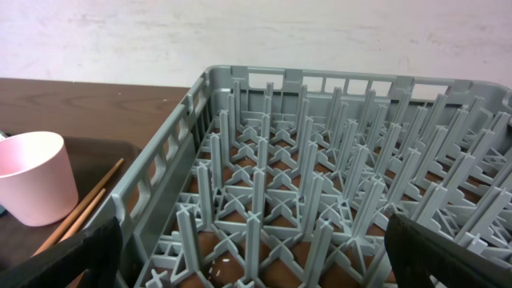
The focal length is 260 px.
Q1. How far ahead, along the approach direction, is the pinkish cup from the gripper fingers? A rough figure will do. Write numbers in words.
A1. Fourteen centimetres

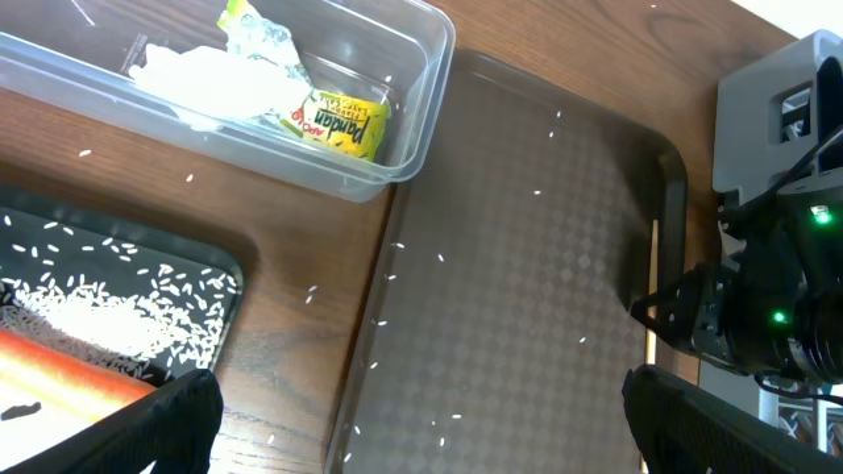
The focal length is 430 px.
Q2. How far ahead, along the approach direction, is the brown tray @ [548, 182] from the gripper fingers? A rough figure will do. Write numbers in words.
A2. Thirty-two centimetres

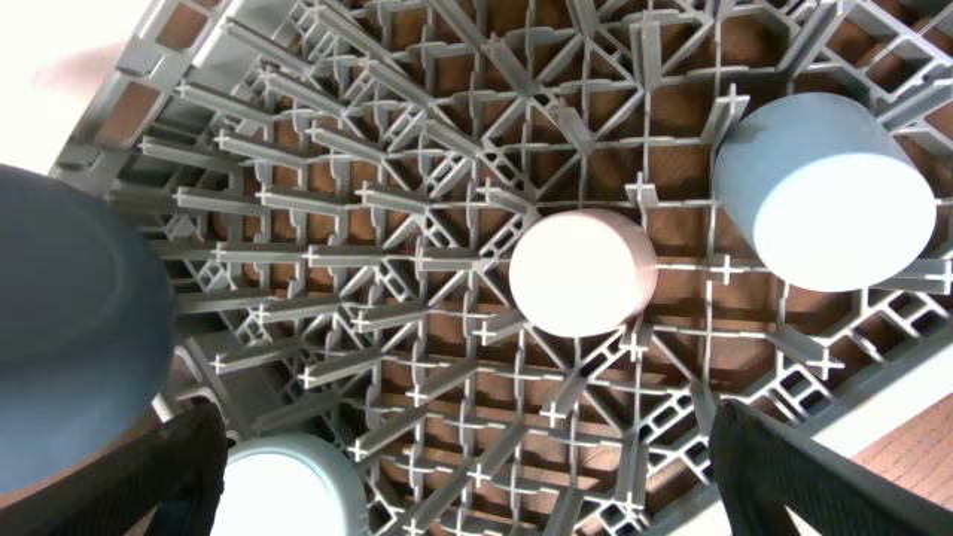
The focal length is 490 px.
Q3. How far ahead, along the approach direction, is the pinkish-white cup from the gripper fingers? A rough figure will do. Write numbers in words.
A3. Thirteen centimetres

